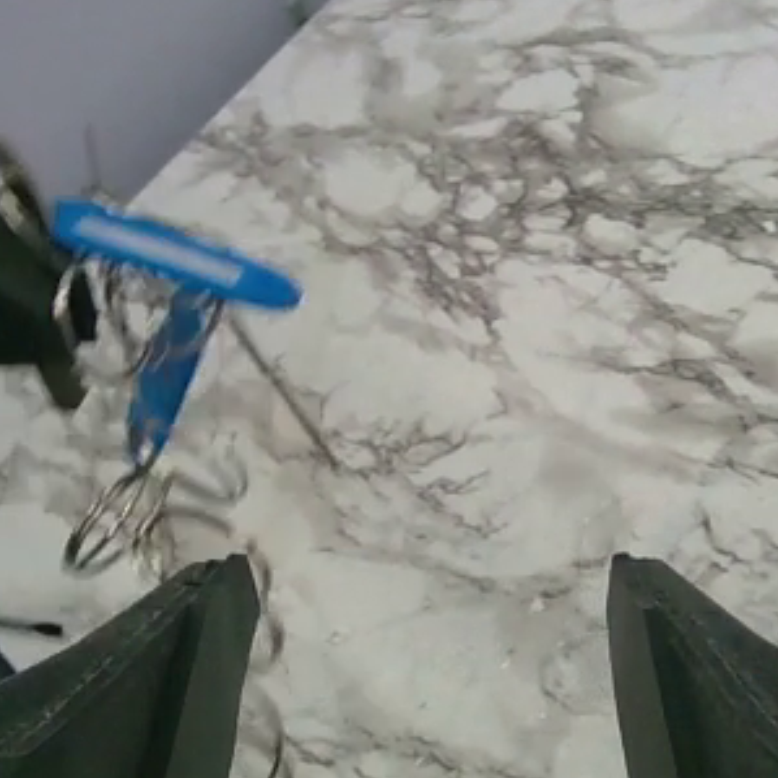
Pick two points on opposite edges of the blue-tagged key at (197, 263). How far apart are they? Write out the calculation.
True size ≈ 4.4 cm
Endpoints: (52, 217), (300, 296)
Apparent size = √((300 - 52)² + (296 - 217)²) = 260 px
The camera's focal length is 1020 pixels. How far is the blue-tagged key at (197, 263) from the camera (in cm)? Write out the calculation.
Distance = focal length × true size / apparent size = 1020 × 4.4 / 260 = 17.3 cm
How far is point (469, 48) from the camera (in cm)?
69.3
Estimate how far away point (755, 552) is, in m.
0.409
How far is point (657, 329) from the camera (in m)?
0.493
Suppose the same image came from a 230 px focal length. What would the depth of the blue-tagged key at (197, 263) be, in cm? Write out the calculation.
Distance = focal length × true size / apparent size = 230 × 4.4 / 260 = 3.9 cm
